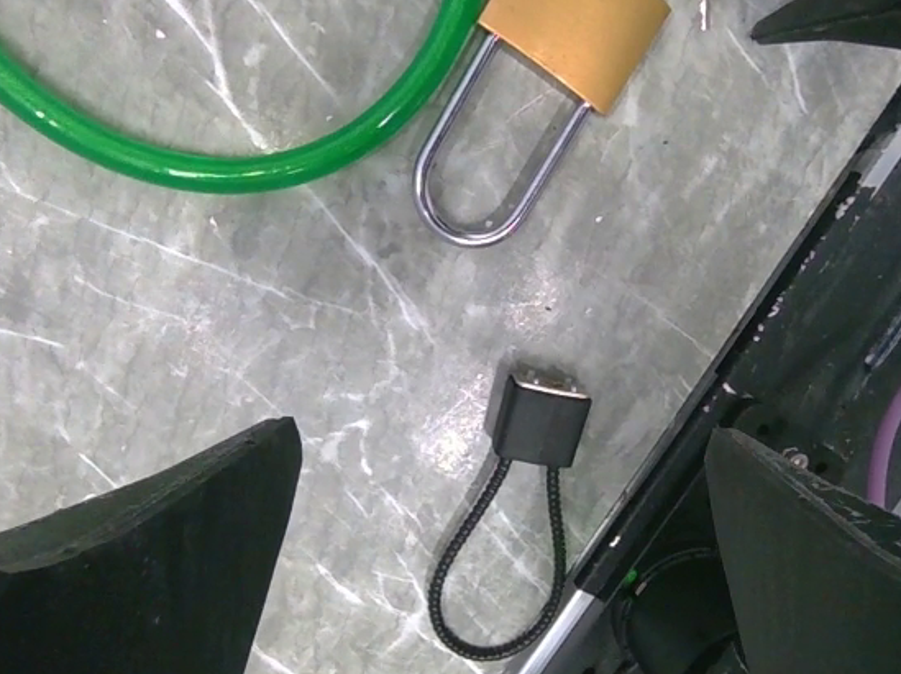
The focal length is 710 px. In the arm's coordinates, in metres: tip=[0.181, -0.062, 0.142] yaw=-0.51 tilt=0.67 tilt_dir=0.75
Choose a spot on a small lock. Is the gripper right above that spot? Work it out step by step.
Small lock: at (575, 10)
Going straight down, the gripper lands at: (438, 316)
Error right in the image ≈ 0.047 m
Error up in the image ≈ 0.109 m
Image right, in the arm's axes = (cos(yaw), sin(yaw)) = (cos(-0.51), sin(-0.51)) = (0.873, -0.488)
Image up, in the arm's axes = (-sin(yaw), cos(yaw)) = (0.488, 0.873)
Move = error right × image right + error up × image up = 0.047 × (0.873, -0.488) + 0.109 × (0.488, 0.873) = (0.094, 0.072) m
Goal = tip + move = (0.181, -0.062) + (0.094, 0.072) = (0.275, 0.010) m
Distance to move = √(0.094² + 0.072²) = 0.118 m
Lined up (within 0.02 m)? 0.118 ≥ 0.02, so no
